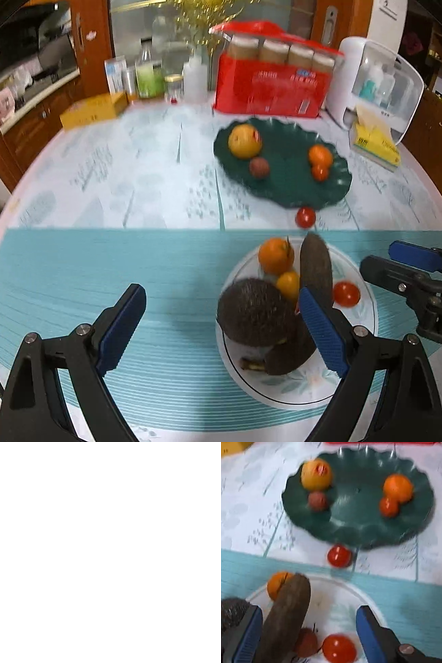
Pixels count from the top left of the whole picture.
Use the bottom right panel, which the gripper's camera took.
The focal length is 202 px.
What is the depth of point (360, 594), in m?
0.23
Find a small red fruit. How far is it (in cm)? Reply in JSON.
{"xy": [388, 506], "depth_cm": 25.6}
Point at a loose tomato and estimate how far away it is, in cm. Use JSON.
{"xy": [338, 557], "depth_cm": 23.5}
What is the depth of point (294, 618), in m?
0.17
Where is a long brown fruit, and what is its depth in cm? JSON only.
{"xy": [284, 626], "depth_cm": 16.7}
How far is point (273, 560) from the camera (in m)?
0.28
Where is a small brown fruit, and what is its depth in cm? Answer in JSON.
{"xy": [317, 501], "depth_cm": 28.5}
